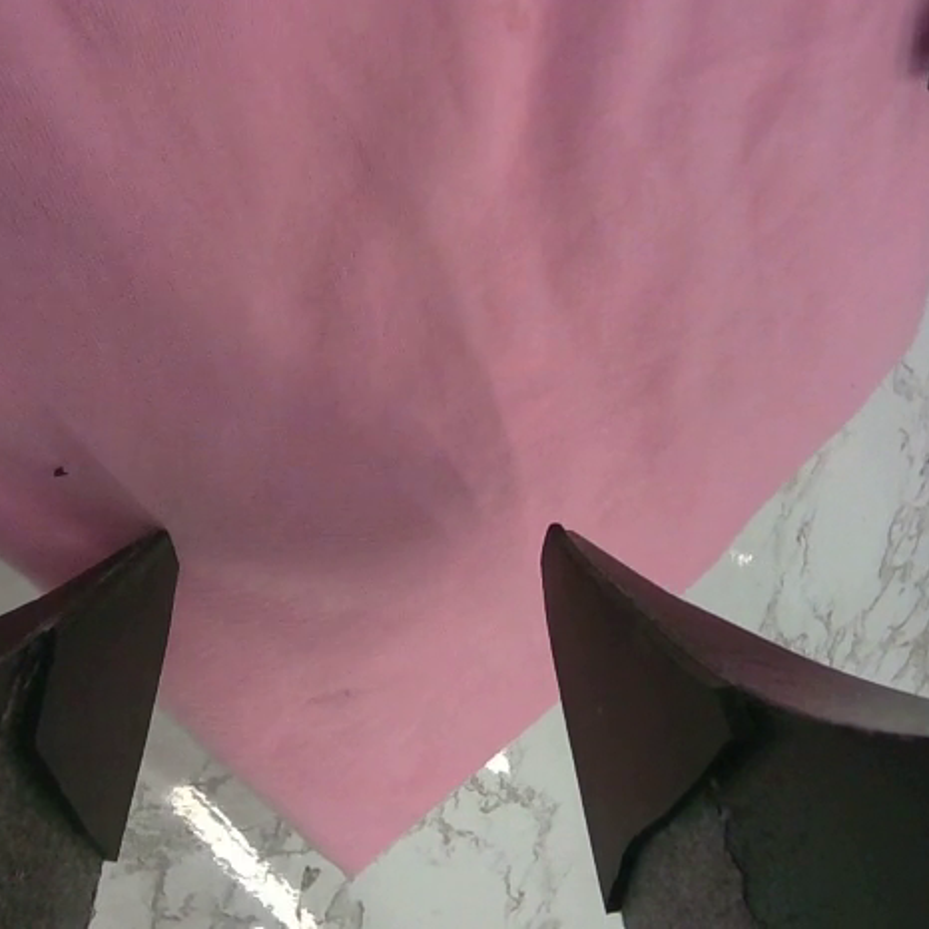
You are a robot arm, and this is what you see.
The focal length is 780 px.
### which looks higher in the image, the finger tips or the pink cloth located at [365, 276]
the pink cloth located at [365, 276]

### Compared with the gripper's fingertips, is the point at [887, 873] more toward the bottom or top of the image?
bottom

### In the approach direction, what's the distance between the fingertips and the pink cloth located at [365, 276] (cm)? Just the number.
4.1

